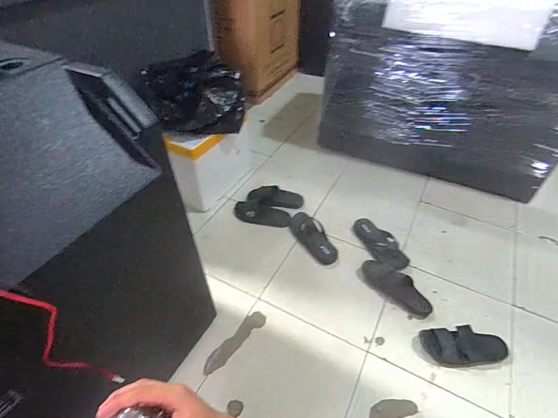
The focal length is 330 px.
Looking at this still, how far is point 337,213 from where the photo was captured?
1.472m

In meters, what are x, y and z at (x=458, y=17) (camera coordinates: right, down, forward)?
(0.674, -0.723, 1.239)

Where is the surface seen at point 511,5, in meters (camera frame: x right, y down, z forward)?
(0.822, -0.720, 1.163)

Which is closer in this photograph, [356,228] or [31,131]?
[31,131]

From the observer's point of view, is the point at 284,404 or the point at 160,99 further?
the point at 160,99

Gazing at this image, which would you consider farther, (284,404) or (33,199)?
(284,404)

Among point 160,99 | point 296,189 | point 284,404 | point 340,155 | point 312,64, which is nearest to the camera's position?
point 284,404

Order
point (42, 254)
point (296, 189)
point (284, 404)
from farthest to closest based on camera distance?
point (296, 189) > point (284, 404) > point (42, 254)

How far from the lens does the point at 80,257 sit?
563mm

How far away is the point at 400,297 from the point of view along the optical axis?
1.169 metres

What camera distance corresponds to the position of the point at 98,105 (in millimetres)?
614

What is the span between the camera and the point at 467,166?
155.7 cm

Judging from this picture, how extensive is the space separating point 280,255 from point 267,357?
40.9 cm

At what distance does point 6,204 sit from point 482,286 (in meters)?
1.456

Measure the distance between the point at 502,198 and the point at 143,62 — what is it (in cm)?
180.3

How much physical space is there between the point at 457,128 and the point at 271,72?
1293 mm

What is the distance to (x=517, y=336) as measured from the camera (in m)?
1.086

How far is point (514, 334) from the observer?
1.091 meters

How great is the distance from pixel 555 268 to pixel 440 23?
1086mm

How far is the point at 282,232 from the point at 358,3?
986 mm

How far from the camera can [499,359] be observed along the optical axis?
3.314ft

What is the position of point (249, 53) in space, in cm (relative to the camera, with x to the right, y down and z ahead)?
(-18.5, -96.9, 205.2)

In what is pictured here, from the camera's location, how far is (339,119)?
5.715ft
